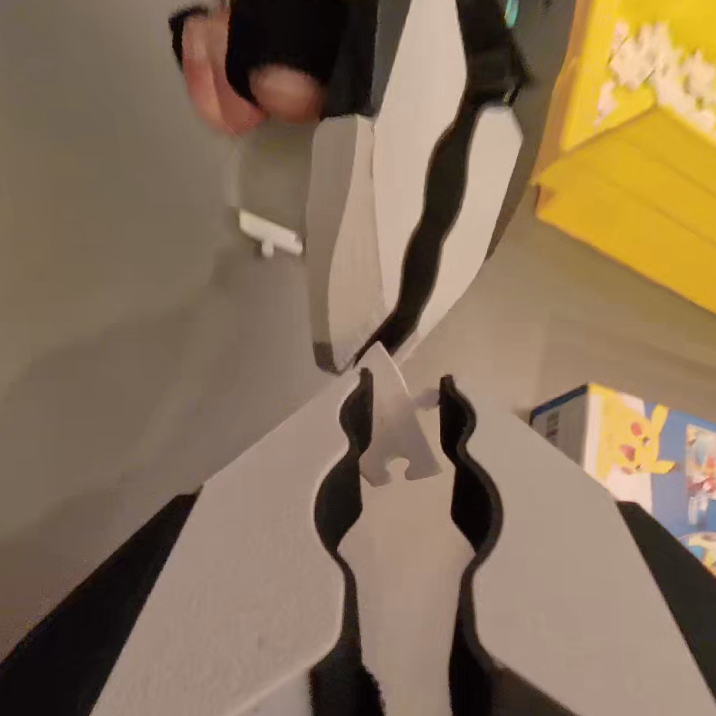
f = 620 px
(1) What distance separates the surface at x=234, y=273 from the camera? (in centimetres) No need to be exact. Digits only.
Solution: 28
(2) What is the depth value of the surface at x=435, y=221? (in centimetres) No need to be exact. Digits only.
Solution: 17
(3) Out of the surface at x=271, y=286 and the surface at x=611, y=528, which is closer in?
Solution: surface at x=611, y=528
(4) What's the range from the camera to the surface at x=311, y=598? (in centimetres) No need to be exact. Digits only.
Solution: 8
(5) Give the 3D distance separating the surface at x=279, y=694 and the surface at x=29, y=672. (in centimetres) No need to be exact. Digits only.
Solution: 3
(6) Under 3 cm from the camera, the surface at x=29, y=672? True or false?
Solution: false
